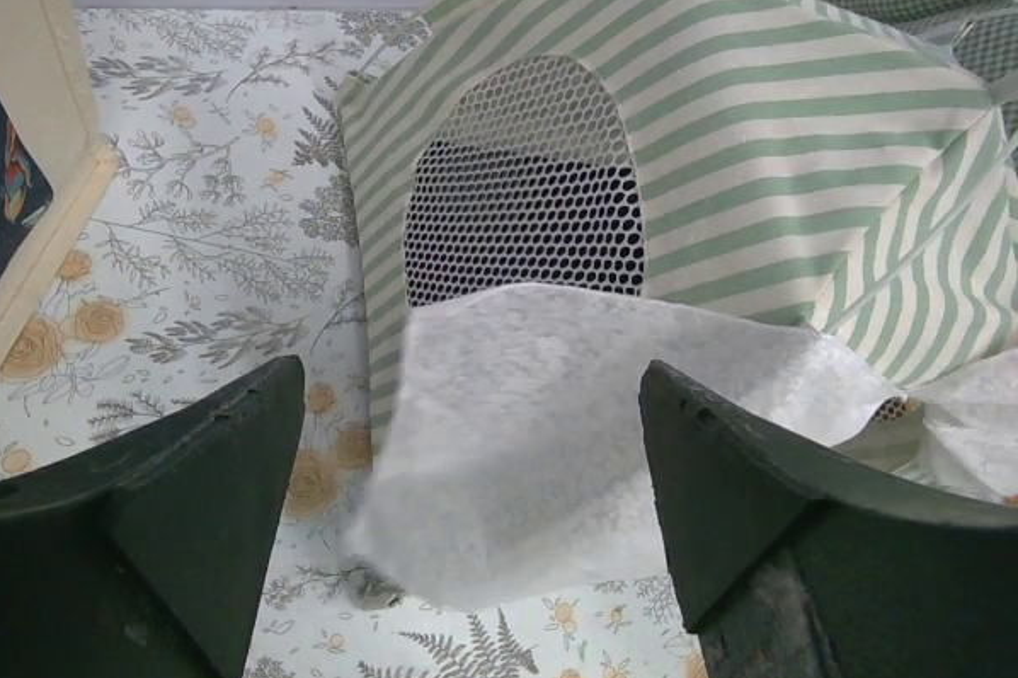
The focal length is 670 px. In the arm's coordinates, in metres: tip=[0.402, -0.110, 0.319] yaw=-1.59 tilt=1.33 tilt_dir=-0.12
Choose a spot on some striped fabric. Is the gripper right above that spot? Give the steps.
Striped fabric: pixel (826, 191)
Spot straight below the gripper: (274, 515)
Error right in the picture ≈ 0.155 m
Error up in the picture ≈ 0.098 m
Picture right, in the arm's axes = (cos(yaw), sin(yaw)) = (cos(-1.59), sin(-1.59)) = (-0.019, -1.000)
Picture up, in the arm's axes = (-sin(yaw), cos(yaw)) = (1.000, -0.019)
Move = error right × picture right + error up × picture up = 0.155 × (-0.019, -1.000) + 0.098 × (1.000, -0.019) = (0.095, -0.157) m
Target = tip + move = (0.402, -0.110) + (0.095, -0.157) = (0.497, -0.267) m
Distance to move = √(0.095² + (-0.157)²) = 0.184 m
Lined up (within 0.02 m)? 0.184 ≥ 0.02, so no
